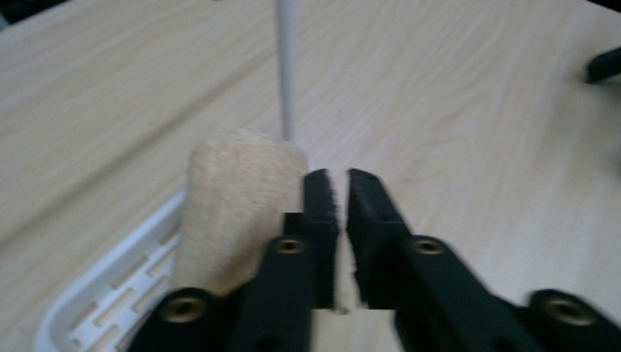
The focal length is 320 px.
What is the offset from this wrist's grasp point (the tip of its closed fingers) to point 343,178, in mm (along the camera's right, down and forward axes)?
(12, -6, 101)

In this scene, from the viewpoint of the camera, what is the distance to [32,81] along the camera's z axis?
246 mm

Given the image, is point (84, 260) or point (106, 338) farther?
point (84, 260)

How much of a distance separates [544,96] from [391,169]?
0.534 ft

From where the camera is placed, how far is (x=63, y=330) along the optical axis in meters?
0.155

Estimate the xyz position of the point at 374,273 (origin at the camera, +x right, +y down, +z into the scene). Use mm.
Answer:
(16, 24, 80)

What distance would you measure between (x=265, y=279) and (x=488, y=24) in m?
0.362

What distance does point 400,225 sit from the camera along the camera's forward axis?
0.257 feet

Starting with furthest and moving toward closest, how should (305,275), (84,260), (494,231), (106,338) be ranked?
(494,231), (84,260), (106,338), (305,275)

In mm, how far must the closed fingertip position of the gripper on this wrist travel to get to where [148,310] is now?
125

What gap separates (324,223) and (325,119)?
171 millimetres

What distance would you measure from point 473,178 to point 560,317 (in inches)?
7.14

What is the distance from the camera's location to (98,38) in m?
0.276

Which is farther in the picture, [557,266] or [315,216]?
[557,266]

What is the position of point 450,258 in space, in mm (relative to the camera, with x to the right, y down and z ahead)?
(30, 18, 67)

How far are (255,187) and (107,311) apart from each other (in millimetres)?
115

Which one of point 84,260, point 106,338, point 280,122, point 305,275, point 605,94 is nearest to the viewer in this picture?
point 305,275

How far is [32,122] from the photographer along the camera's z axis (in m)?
0.226

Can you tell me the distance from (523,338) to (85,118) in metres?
0.277

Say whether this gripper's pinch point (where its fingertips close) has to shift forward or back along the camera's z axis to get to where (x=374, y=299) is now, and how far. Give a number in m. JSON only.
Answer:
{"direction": "back", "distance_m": 0.033}

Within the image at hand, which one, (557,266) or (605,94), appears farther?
(605,94)

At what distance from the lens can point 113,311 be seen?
0.164 metres

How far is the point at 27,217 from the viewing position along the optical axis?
0.624 ft

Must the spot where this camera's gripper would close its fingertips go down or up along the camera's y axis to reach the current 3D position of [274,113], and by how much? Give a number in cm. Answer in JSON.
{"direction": "up", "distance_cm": 5.5}

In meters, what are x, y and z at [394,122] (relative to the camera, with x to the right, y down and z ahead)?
(0.064, -0.041, 0.242)

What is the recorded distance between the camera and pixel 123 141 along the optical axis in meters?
0.222

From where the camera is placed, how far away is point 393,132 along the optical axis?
23.7cm
